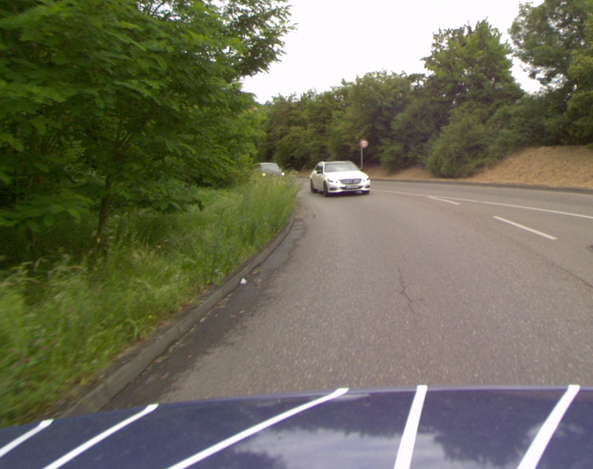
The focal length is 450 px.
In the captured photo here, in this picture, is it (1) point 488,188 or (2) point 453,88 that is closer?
(1) point 488,188

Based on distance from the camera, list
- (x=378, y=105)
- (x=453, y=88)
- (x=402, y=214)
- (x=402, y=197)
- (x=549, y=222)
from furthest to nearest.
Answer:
(x=378, y=105), (x=453, y=88), (x=402, y=197), (x=402, y=214), (x=549, y=222)

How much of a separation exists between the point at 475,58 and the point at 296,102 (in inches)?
1898

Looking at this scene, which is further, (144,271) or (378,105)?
(378,105)

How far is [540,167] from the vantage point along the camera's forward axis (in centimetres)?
1811

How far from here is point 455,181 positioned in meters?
20.7

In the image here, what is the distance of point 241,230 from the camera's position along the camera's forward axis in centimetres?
727

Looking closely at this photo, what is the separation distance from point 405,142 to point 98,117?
2821 cm

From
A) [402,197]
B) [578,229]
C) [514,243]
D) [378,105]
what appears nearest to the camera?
[514,243]

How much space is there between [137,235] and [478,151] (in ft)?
63.6

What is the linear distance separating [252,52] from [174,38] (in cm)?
298

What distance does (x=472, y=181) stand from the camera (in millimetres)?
19495

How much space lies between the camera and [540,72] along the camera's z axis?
20.4 meters

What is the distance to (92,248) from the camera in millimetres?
7837

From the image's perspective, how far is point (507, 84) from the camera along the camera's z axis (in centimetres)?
2447

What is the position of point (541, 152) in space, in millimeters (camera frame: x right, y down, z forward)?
(11787, -3735, 19357)

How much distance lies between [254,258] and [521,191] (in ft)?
40.5

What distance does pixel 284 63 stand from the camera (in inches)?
287

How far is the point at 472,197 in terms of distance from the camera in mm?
14497

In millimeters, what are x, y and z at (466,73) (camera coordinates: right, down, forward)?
(10561, -9902, 25615)

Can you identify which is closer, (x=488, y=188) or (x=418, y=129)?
(x=488, y=188)

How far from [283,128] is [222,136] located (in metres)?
46.8

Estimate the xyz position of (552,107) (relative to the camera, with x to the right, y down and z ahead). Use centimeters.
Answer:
(1228, -590, 1886)
